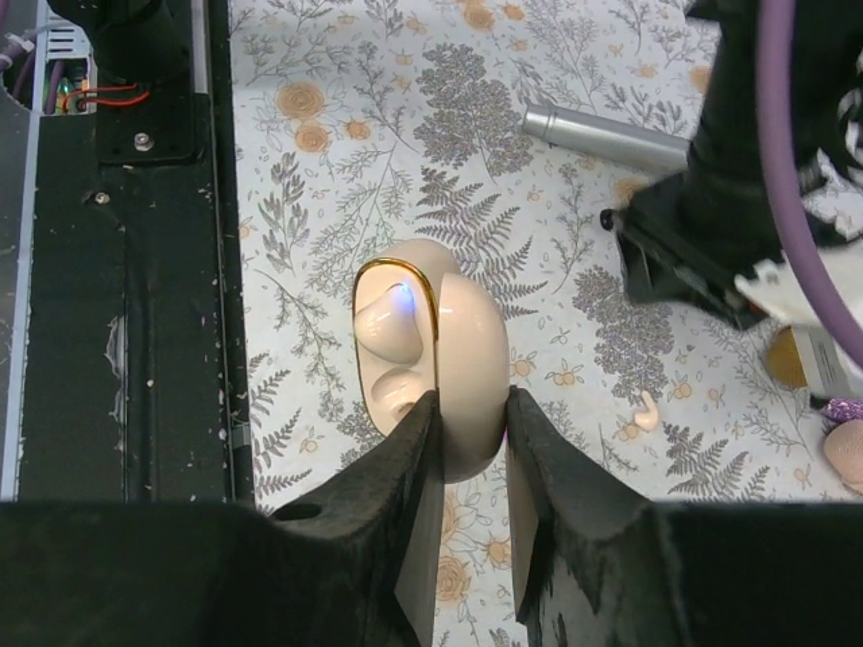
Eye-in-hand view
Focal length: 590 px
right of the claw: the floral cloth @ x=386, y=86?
no
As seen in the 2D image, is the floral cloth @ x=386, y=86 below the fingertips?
no
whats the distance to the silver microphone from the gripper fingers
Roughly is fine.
17 inches
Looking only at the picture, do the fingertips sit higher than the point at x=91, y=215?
no
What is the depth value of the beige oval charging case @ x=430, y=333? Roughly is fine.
5 inches
